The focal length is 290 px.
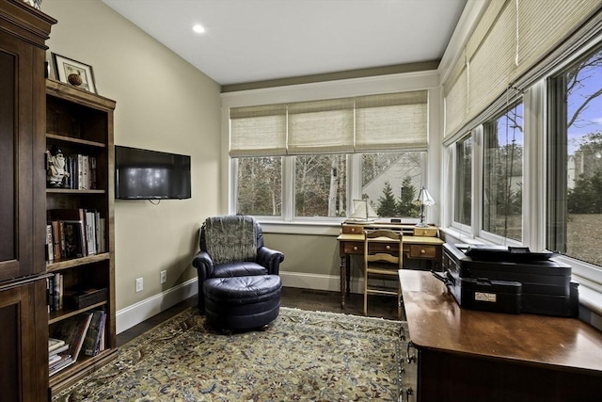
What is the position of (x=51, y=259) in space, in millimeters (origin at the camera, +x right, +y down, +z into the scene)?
(-1619, 378, 1899)

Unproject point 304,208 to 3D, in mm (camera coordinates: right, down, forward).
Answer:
(45, 102, 3982)

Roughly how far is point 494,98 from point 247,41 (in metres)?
2.31

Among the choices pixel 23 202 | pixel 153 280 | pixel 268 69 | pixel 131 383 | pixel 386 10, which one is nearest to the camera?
pixel 23 202

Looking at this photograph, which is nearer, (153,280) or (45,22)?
(45,22)

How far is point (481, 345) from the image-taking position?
96cm

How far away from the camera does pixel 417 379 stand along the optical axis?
1016 millimetres

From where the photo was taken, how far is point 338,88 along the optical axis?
3.71 metres

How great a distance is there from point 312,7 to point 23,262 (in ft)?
8.42

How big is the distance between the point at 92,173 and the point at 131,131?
2.26 feet

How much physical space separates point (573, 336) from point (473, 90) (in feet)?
6.10

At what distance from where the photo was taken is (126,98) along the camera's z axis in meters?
2.66

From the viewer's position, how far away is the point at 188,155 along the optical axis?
11.2 feet

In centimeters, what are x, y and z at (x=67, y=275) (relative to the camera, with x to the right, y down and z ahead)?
(-173, 55, 217)

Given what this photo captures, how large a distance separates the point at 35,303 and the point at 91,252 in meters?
0.80

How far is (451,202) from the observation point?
3266mm

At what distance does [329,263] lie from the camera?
3756 mm

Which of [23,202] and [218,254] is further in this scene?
[218,254]

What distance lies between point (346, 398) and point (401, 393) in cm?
34

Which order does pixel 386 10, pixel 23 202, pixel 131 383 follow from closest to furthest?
1. pixel 23 202
2. pixel 131 383
3. pixel 386 10

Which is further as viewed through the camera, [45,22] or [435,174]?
[435,174]

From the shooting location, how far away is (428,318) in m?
1.17

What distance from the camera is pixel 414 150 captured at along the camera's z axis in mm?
3510
